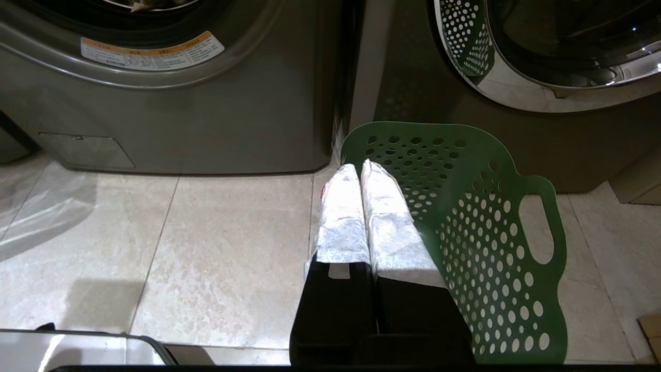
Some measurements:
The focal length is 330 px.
The depth at the spot at (451, 241) is 69.2cm.
The estimated depth of the spot at (252, 323) from the camera is 65.0cm.
In this image, the depth of the spot at (65, 170) is roughly 81.3cm.
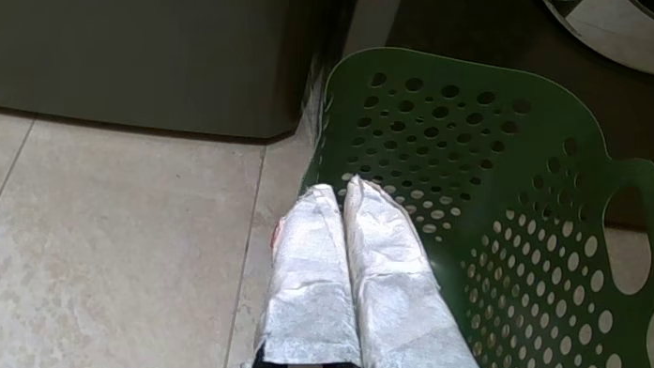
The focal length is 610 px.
The depth at the spot at (586, 252) is 57.9cm.
The estimated depth of the spot at (460, 96) from the camera is 64.9cm.
In this image, the depth of the spot at (31, 7) is roughly 69.0cm.
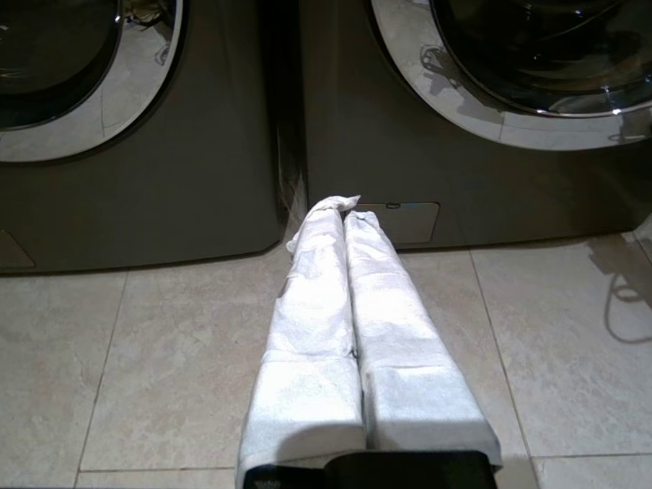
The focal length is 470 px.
The depth at the spot at (635, 452) is 71.4cm.
The estimated depth of the spot at (244, 131) from the camera is 69.0cm.
In this image, the depth of the spot at (521, 197) is roughly 83.0cm.
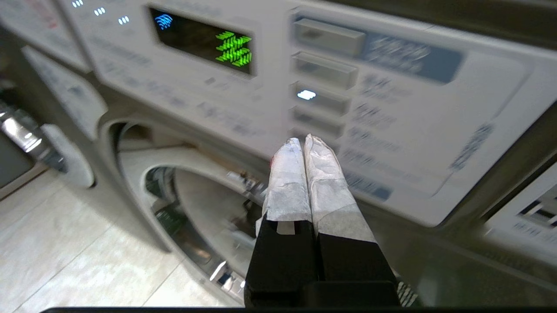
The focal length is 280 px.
The depth at the spot at (435, 274) is 16.4cm.
The estimated depth of the spot at (85, 255) from the camera is 101.7cm.
In this image, the depth of the spot at (457, 228) is roughly 13.5cm.
